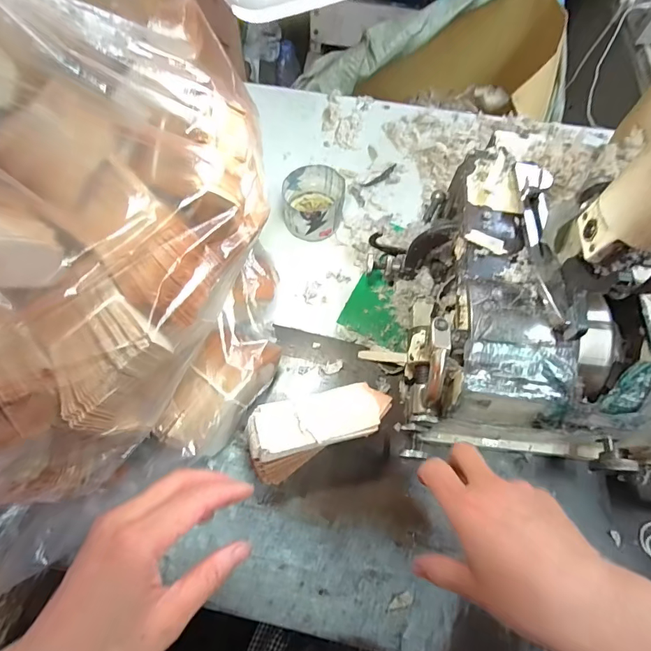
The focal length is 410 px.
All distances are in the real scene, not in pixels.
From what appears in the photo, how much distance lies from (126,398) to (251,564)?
0.591ft

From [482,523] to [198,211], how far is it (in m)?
0.27

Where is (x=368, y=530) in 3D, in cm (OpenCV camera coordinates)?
(3.8, 18.1, 35.9)

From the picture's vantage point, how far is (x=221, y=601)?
32.9cm

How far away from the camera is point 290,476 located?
0.37 m

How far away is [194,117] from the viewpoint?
0.892ft

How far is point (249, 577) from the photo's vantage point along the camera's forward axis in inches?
13.31

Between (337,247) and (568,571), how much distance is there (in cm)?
35.9

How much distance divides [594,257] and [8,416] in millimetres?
356

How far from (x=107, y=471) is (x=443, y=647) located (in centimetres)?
29.9

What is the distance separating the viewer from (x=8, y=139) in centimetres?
28.3

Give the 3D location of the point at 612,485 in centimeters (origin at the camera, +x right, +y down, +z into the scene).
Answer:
(26.7, 14.8, 37.7)

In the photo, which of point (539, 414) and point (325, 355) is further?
point (325, 355)

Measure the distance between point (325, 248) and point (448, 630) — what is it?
37.9 centimetres

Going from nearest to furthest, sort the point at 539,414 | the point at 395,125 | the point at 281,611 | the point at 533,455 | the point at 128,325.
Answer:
1. the point at 128,325
2. the point at 539,414
3. the point at 281,611
4. the point at 533,455
5. the point at 395,125

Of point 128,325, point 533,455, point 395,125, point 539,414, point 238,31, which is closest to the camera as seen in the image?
point 128,325

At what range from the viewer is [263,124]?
1.788ft

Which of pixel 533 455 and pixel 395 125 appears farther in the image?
pixel 395 125

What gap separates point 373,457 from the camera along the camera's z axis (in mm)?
383

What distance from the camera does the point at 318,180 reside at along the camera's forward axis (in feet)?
1.55

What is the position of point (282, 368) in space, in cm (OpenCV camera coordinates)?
(-4.3, 4.3, 40.7)

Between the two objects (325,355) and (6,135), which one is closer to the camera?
(6,135)

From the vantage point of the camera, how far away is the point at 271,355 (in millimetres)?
362
